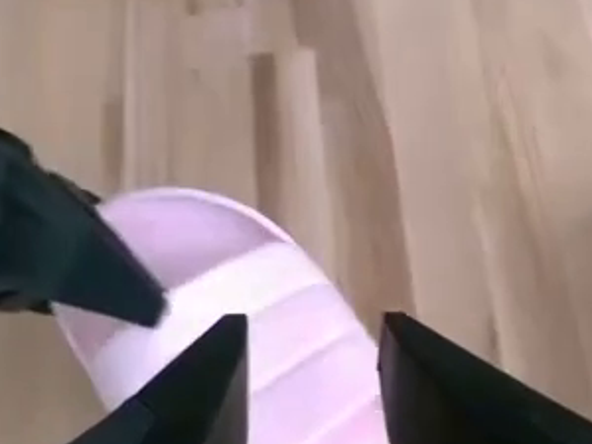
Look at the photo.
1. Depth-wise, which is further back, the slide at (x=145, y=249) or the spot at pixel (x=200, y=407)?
slide at (x=145, y=249)
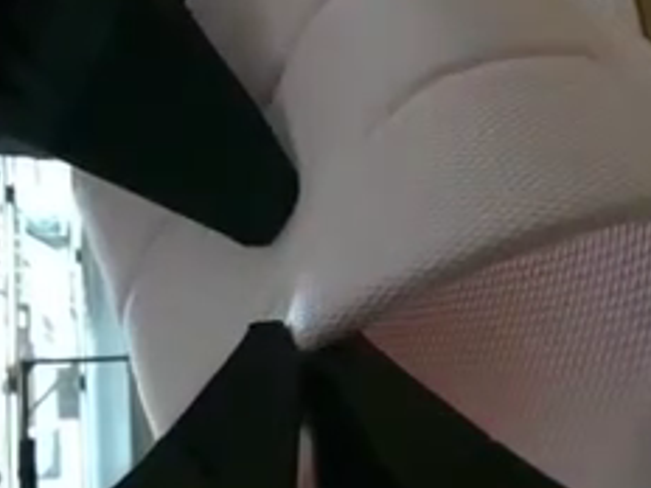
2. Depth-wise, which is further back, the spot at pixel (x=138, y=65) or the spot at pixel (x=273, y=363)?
spot at pixel (x=138, y=65)
